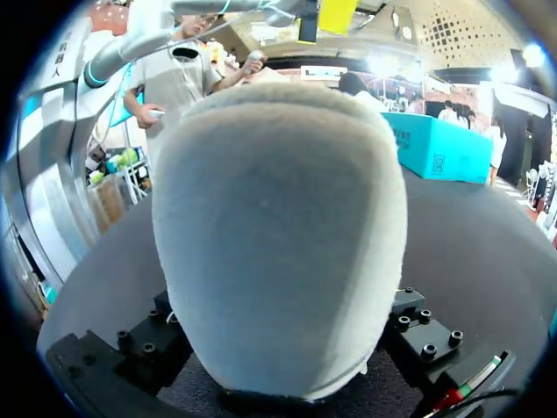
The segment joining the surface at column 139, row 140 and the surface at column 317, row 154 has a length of 2440 mm.
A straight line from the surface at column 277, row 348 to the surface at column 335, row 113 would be 57 mm long.
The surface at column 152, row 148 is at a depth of 656 mm.
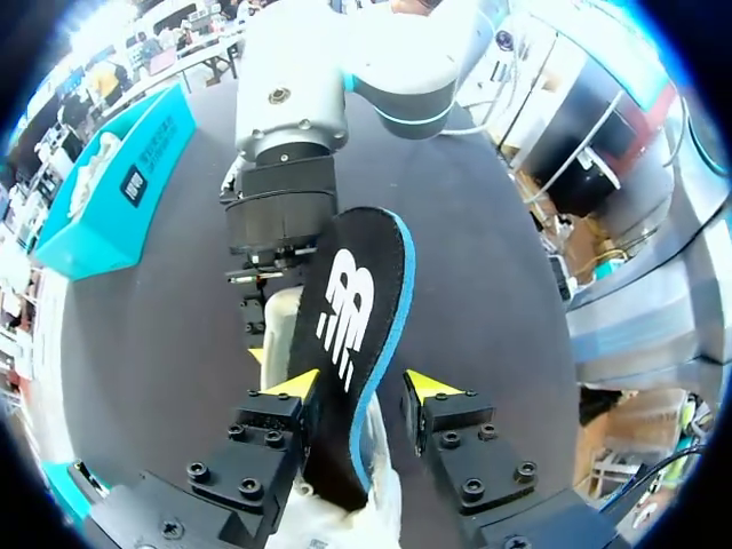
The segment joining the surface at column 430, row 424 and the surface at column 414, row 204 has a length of 294 mm.
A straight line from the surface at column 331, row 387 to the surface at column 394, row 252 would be 66 mm long.
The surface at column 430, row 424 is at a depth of 72 mm.
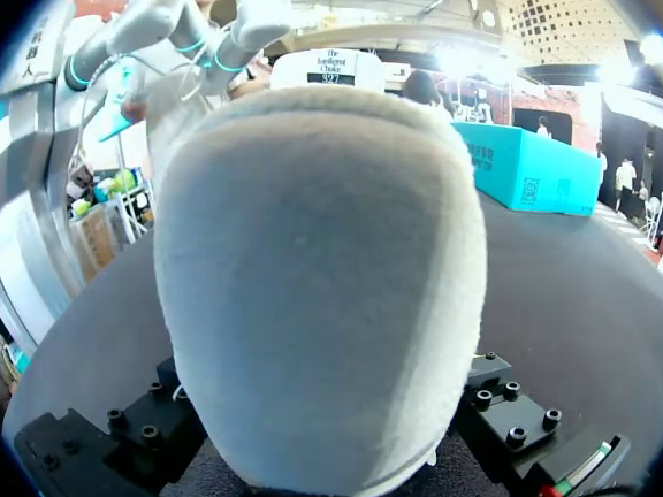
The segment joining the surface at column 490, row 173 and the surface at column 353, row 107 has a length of 463 mm.
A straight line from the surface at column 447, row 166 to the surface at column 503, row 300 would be 173 mm long.
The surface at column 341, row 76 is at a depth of 136 mm.
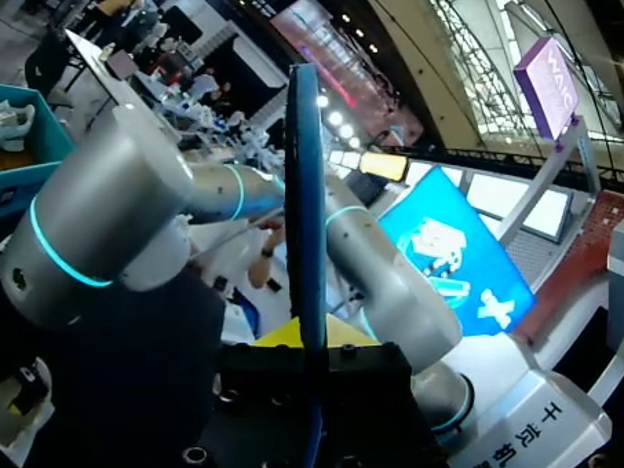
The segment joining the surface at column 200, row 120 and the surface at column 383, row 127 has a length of 4060 mm.
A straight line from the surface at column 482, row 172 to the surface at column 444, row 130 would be 2682 mm long.
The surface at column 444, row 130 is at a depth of 5479 mm.
